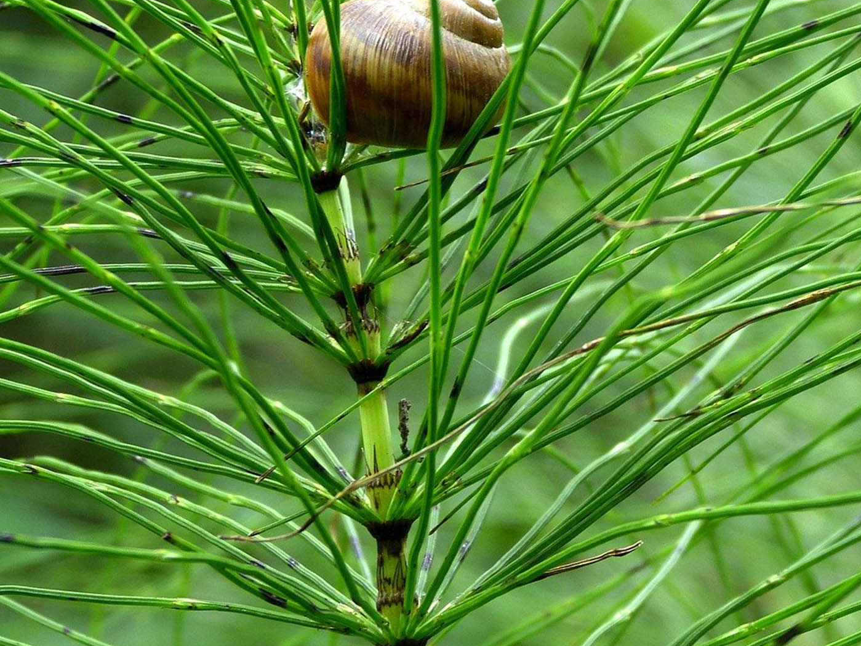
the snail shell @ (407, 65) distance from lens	368 mm
